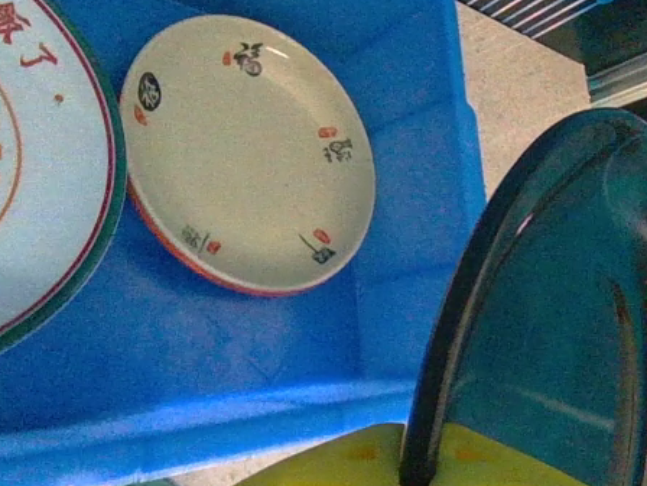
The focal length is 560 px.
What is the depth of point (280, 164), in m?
0.321
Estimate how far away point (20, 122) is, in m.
0.226
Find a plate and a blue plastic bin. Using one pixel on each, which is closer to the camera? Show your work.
Plate: pixel (250, 156), depth ≈ 30.7 cm
Blue plastic bin: pixel (166, 372), depth ≈ 26.8 cm
Depths: 26.8 < 30.7
Closer to the camera: blue plastic bin
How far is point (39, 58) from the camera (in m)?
0.231
